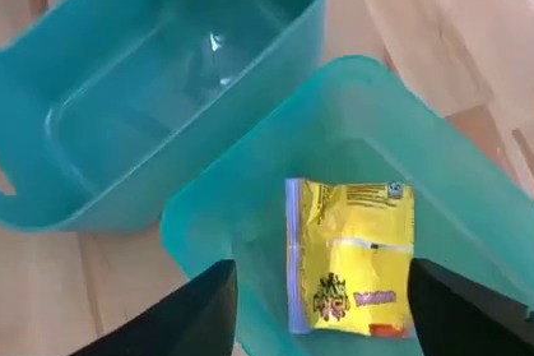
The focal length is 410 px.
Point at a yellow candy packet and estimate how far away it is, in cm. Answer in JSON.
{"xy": [348, 257], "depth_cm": 21.0}
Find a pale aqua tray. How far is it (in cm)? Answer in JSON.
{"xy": [486, 232], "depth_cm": 20.8}
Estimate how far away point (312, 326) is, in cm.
21.1
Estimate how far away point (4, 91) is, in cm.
25.2
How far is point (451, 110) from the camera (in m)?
0.246
